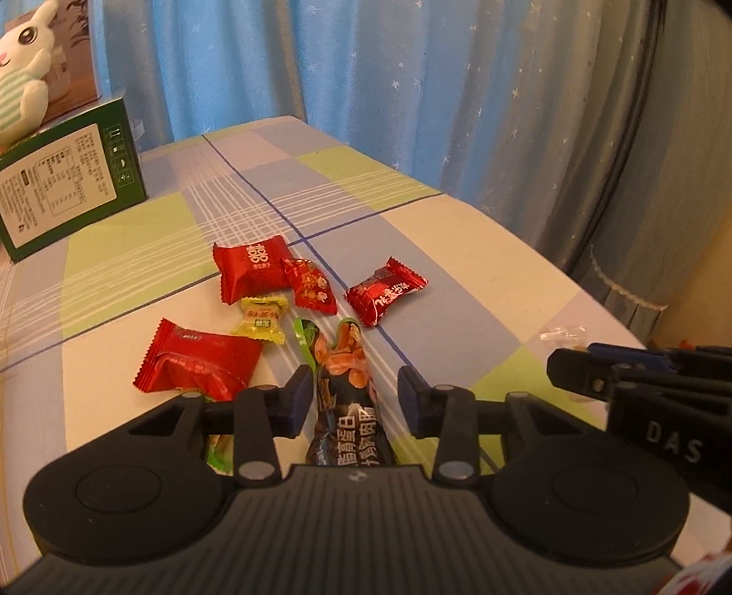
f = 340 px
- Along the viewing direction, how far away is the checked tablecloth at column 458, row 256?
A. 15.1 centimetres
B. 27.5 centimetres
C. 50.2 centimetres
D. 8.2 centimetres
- B
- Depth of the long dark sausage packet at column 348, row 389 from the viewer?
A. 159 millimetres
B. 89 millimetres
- A
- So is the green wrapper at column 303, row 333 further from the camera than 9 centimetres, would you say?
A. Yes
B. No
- A
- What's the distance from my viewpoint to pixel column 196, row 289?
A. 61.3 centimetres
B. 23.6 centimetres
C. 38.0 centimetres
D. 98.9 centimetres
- B
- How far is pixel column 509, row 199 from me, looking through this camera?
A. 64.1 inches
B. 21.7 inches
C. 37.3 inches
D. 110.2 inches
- C
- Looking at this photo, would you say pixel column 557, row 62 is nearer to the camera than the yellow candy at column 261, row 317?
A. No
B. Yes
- A
